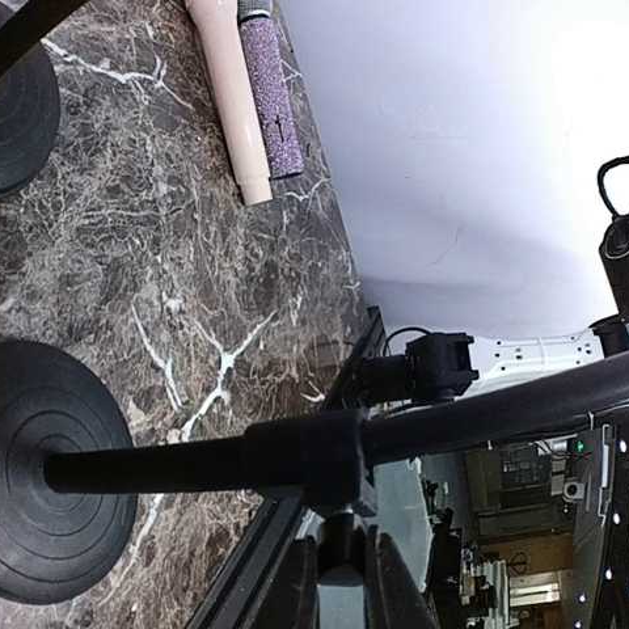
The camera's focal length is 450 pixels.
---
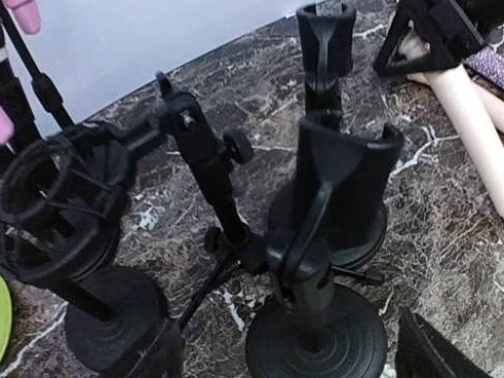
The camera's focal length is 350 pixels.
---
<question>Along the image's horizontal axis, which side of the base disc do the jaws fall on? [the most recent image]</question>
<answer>Left.</answer>
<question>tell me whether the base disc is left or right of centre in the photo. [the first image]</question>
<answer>Left.</answer>
